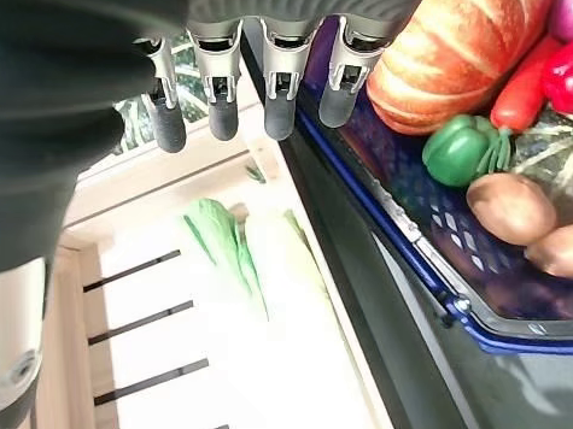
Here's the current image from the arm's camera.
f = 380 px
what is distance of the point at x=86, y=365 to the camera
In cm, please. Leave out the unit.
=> 48.1
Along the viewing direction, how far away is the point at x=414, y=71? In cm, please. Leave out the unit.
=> 43.4
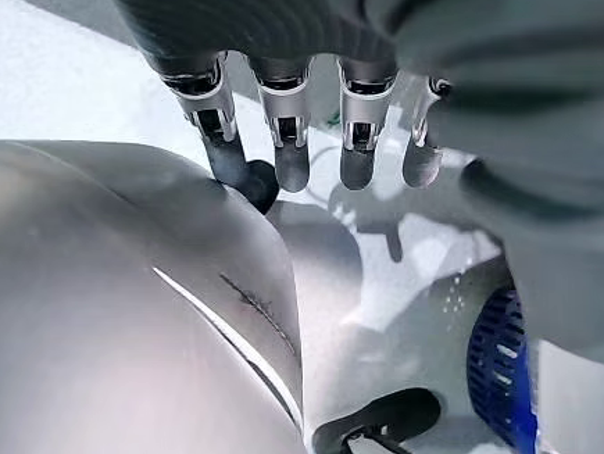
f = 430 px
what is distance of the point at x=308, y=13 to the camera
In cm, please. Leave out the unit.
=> 8.2
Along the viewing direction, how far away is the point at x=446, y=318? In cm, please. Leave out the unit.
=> 60.6
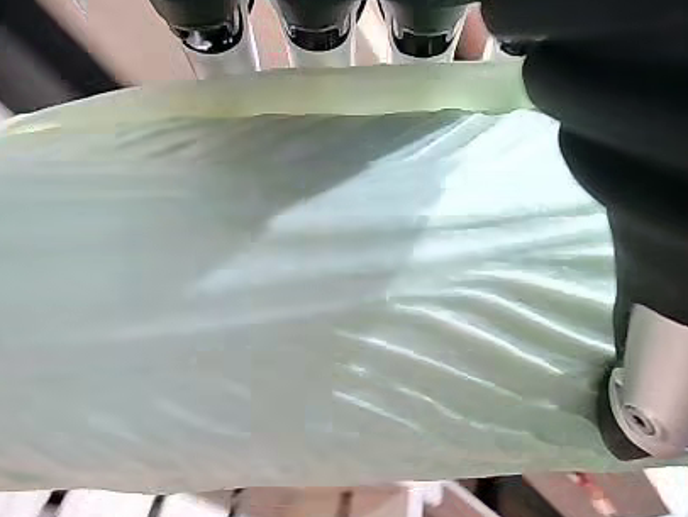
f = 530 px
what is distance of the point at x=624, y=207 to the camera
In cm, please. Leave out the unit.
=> 6.0
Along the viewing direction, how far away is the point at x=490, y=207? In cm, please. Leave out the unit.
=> 11.3
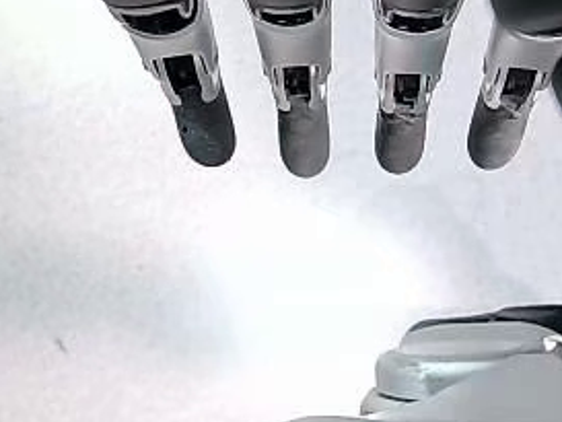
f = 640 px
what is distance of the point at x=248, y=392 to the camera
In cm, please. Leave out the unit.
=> 63.5
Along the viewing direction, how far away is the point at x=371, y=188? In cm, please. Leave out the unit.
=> 65.4
